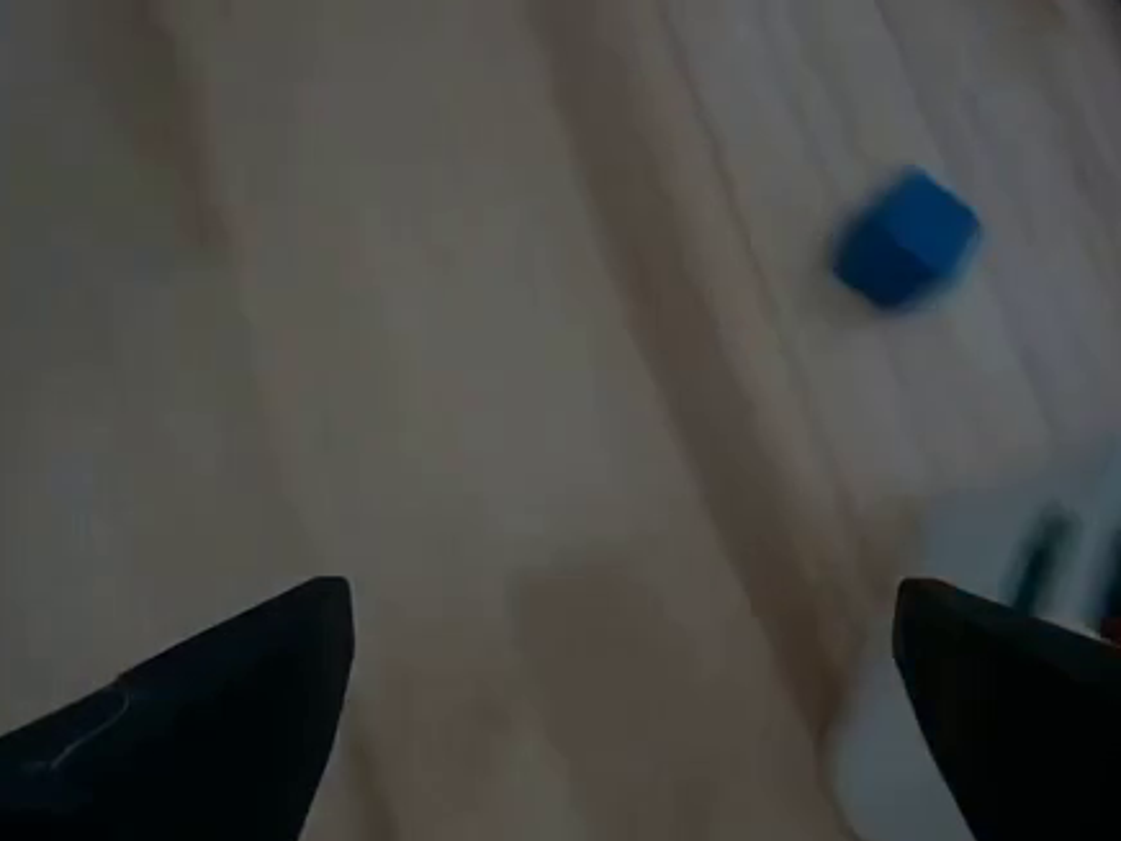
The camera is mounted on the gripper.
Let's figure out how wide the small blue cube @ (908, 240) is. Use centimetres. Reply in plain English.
It's about 3.5 cm across.
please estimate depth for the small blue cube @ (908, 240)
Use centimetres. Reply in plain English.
The camera is 25.9 cm from the small blue cube @ (908, 240).
